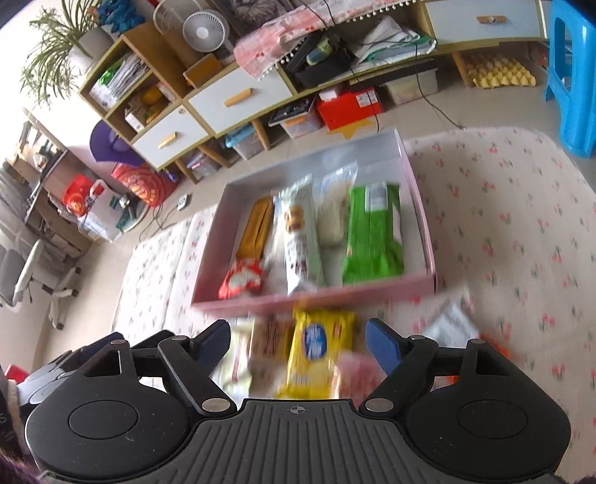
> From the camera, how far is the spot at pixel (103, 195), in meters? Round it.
1.40 meters
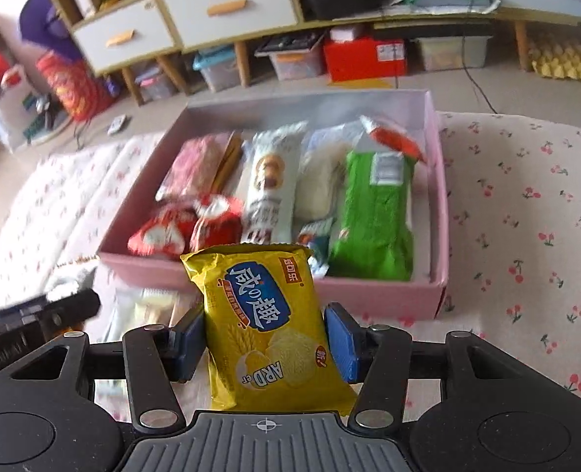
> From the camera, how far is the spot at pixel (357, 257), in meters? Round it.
0.22 meters
